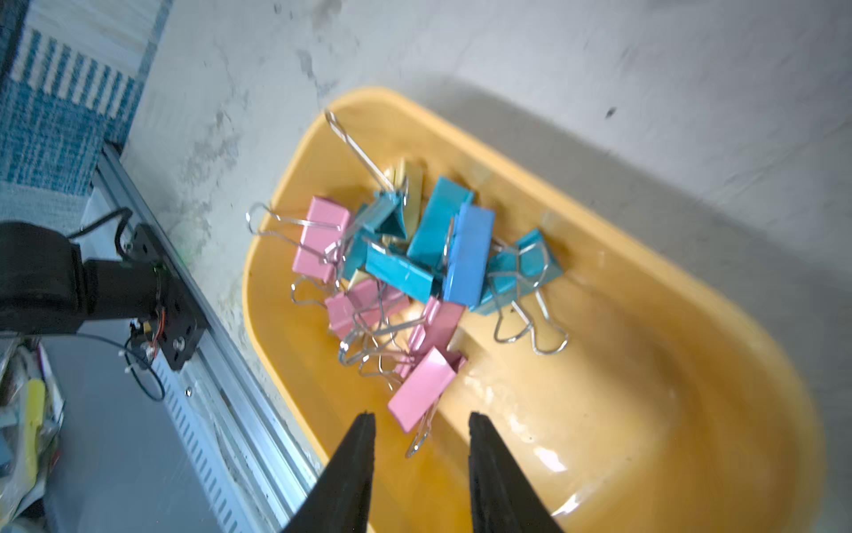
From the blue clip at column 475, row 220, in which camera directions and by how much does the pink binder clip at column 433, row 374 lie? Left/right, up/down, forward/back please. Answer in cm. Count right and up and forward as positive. (-2.2, -8.3, 1.7)
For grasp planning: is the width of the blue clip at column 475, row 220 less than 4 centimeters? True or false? True.
